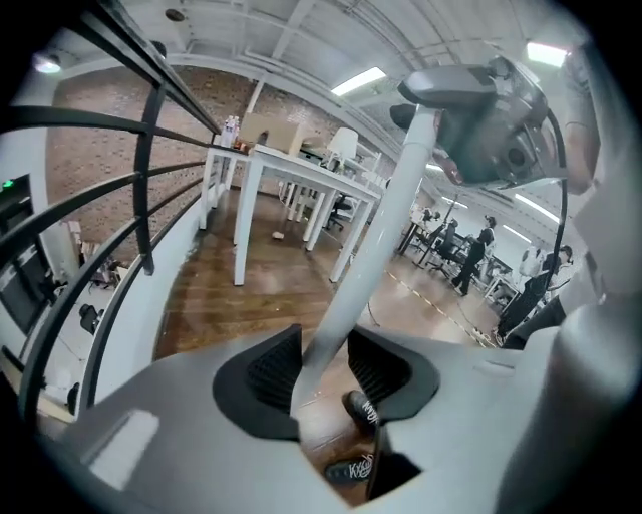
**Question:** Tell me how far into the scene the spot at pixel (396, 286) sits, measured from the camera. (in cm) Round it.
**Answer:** 166 centimetres

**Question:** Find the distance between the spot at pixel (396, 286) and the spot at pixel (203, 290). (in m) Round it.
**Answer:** 1.83 metres

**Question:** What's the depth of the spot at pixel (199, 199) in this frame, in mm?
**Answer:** 1255 millimetres

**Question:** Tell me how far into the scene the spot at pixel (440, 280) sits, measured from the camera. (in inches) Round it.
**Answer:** 101 inches

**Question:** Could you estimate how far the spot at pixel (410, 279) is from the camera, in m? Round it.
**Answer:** 2.00 metres

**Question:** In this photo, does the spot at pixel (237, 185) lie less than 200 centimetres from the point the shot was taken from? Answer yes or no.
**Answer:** no

